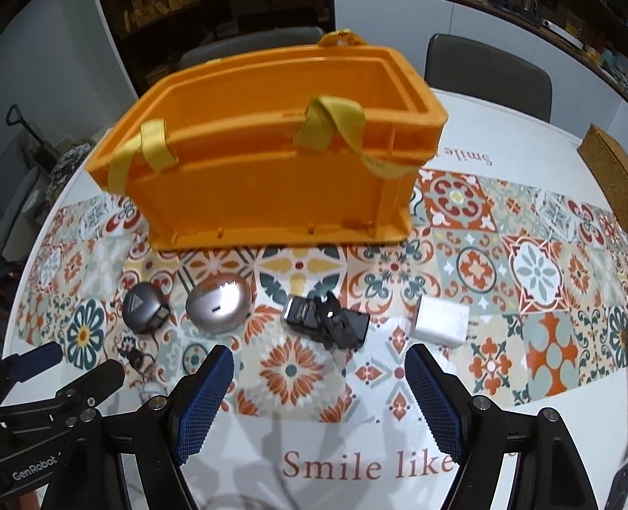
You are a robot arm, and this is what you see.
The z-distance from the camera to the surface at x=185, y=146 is sixteen centimetres.
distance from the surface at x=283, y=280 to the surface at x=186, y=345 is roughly eleven centimetres
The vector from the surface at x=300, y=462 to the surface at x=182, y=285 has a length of twenty-one centimetres.
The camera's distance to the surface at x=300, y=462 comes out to seventeen centimetres.
